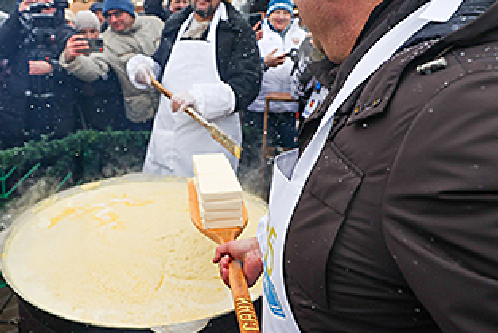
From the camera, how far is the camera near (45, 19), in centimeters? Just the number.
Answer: 310.6
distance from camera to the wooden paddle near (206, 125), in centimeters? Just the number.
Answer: 249.2
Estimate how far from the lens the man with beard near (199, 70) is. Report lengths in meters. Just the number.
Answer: 2.725
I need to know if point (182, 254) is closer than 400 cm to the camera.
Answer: yep
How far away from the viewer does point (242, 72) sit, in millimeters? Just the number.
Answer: 2697
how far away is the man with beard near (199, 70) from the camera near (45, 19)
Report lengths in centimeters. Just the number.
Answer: 112.1
